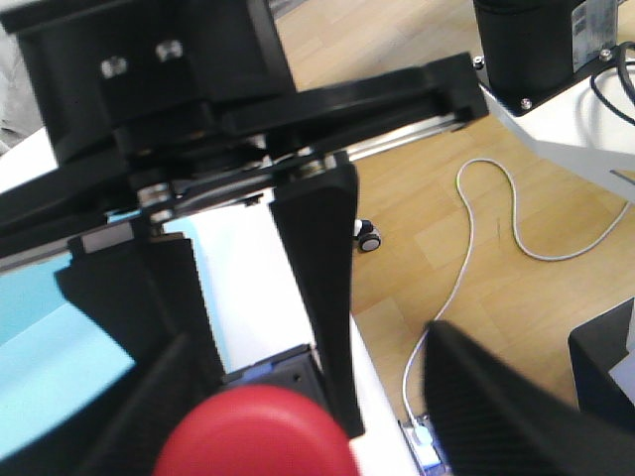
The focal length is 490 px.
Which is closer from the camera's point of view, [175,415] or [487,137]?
[175,415]

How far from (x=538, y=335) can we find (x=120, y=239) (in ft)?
3.108

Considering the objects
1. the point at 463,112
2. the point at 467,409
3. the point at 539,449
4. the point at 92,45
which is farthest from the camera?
the point at 463,112

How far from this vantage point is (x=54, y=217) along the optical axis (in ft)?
0.397

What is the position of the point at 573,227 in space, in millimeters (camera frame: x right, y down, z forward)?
(510, 23, 977)

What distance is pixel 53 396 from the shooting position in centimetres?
47.1

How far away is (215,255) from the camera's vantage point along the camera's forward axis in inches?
19.08

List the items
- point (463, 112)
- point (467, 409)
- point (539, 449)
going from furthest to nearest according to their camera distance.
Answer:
1. point (463, 112)
2. point (467, 409)
3. point (539, 449)

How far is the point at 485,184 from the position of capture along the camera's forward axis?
1.082 meters

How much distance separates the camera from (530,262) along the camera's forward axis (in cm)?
98.2

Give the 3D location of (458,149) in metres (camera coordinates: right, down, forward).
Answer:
(0.331, -0.158, 1.148)

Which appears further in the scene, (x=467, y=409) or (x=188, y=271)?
(x=188, y=271)

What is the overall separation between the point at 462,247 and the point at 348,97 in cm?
97.9

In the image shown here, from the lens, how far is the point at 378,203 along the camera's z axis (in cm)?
117.5

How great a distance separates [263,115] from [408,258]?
997 millimetres

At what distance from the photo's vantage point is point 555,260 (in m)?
0.967

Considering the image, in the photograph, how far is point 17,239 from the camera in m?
0.124

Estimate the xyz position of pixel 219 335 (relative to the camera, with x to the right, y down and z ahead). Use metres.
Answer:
(-0.088, 0.107, 0.435)

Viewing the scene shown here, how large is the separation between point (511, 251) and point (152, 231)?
38.47 inches

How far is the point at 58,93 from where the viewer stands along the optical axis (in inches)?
4.73

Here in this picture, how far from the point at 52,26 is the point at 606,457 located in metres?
0.138

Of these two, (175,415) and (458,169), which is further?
(458,169)

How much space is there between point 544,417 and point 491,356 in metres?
0.019
